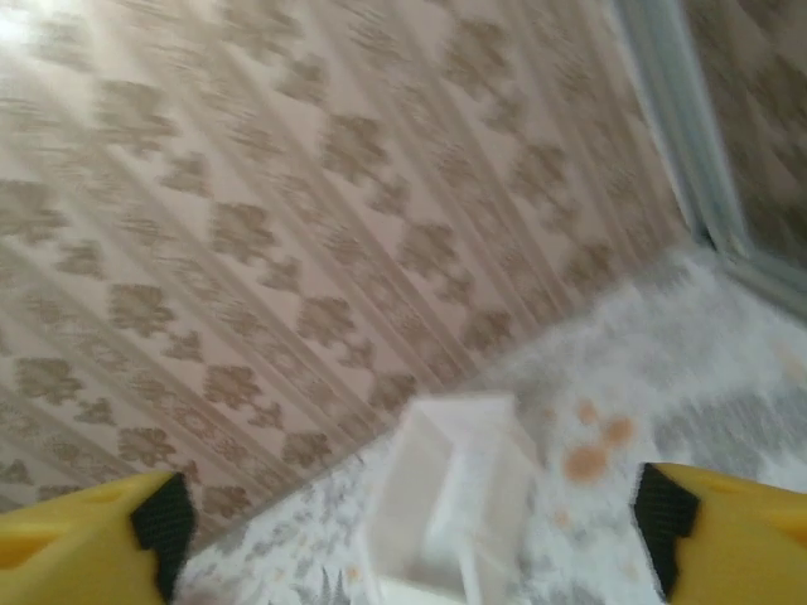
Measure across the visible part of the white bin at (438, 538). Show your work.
Physical size ~ 13.3 cm
Edge pixels: (376, 486), (525, 515)
Size in the image = sqrt((525 - 376)**2 + (515 - 486)**2) = 152 px
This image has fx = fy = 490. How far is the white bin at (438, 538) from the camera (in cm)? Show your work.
Depth = focal length * physical size / size in the image = 490 * 13.3 / 152 = 42.9 cm
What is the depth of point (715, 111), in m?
0.451
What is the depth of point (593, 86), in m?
0.476
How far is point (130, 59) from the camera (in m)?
0.406
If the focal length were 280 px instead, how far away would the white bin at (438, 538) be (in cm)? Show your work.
Depth = focal length * physical size / size in the image = 280 * 13.3 / 152 = 24.5 cm
